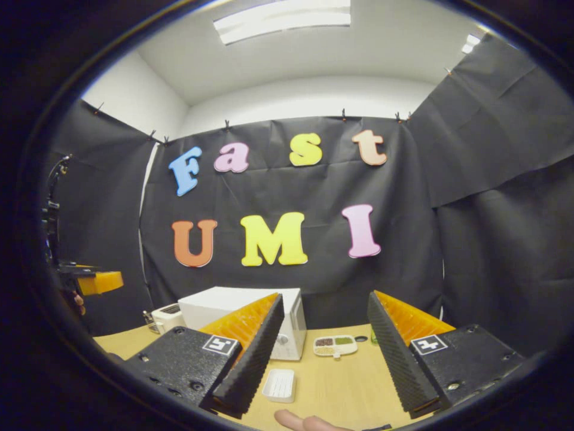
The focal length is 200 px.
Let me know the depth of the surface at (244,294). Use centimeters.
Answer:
73.2
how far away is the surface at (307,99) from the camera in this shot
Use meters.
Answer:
1.409
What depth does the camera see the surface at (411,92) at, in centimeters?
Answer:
128.1
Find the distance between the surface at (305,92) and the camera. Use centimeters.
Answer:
147.5
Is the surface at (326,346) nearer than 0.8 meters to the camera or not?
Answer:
Yes
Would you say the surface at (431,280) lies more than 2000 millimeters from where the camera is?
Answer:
No
